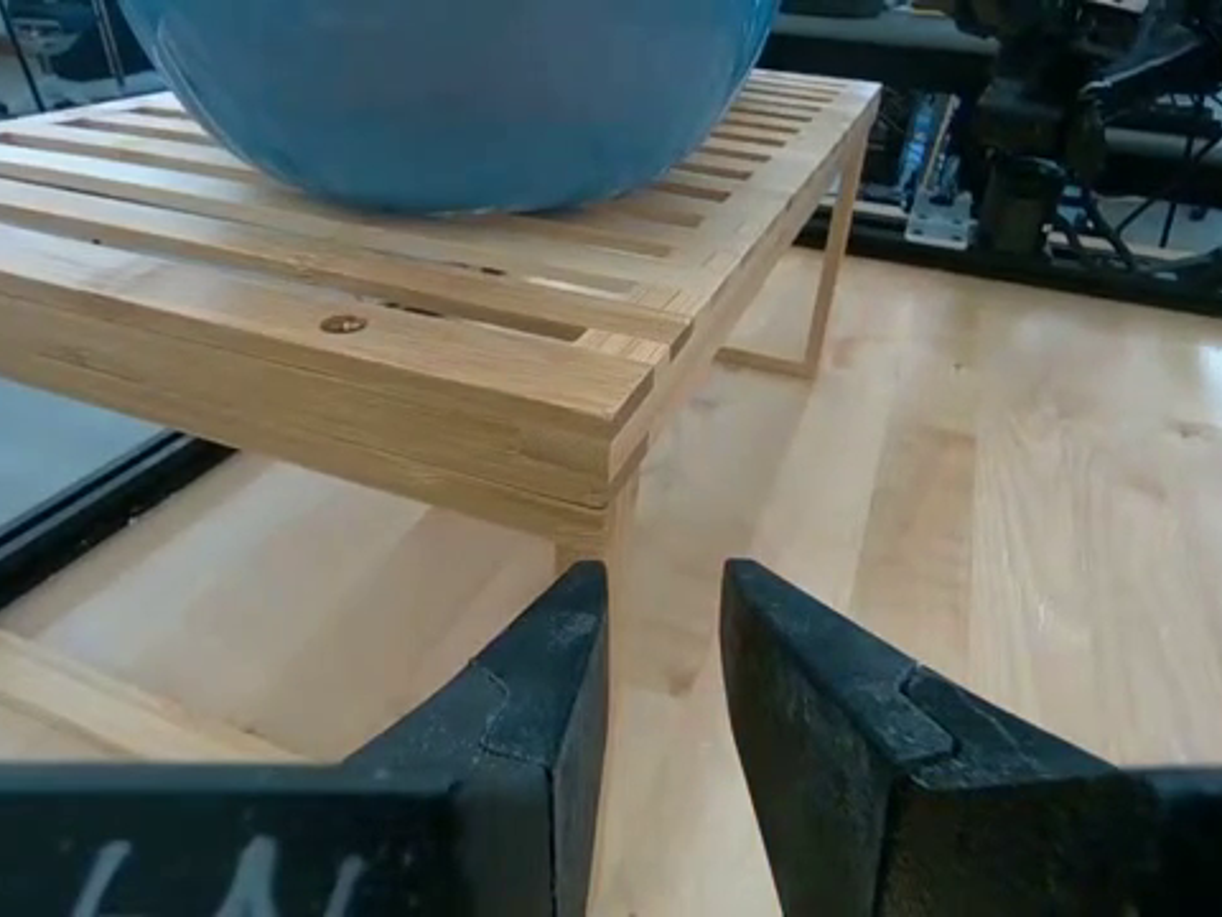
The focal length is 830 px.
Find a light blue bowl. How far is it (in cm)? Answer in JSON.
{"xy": [421, 105], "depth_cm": 17.3}
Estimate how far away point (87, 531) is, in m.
0.353
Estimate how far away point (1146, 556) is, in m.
0.371
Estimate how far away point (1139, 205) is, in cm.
88.5
